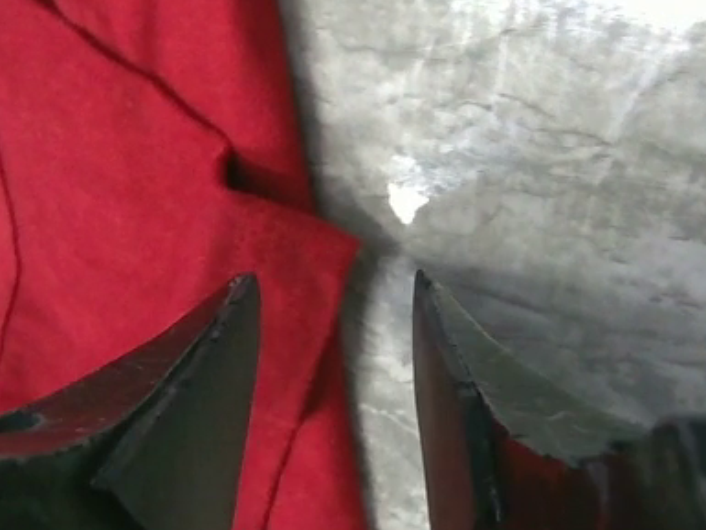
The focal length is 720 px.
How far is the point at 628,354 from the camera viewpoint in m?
0.130

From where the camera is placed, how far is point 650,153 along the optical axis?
0.116m

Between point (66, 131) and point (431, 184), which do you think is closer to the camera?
point (431, 184)

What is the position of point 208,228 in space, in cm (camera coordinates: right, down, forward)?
(-3.5, -0.9, 17.5)

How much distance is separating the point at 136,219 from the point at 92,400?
0.132 m

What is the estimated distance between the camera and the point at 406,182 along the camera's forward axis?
0.152 m

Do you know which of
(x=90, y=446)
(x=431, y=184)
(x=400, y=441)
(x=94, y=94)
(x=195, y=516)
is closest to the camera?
(x=90, y=446)

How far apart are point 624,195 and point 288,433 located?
107 millimetres

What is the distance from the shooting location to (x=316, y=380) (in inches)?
7.00

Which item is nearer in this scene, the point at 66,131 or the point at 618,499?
the point at 618,499

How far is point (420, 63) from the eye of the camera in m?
0.141

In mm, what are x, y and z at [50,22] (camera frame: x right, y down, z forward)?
(-89, -71, 207)

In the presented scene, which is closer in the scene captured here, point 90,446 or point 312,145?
point 90,446

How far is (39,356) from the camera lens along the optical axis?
0.268 m

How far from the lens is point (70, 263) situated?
245 mm

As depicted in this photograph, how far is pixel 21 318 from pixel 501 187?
21.0 centimetres

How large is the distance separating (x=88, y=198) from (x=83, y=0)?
6.0 cm

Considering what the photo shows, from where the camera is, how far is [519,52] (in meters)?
0.126

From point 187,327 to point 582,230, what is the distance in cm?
7.0

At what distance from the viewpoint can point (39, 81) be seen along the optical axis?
0.220m

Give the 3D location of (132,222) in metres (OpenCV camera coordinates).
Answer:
(-0.065, -0.013, 0.212)

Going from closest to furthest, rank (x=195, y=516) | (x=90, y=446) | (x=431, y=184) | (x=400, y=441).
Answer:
(x=90, y=446) < (x=195, y=516) < (x=431, y=184) < (x=400, y=441)
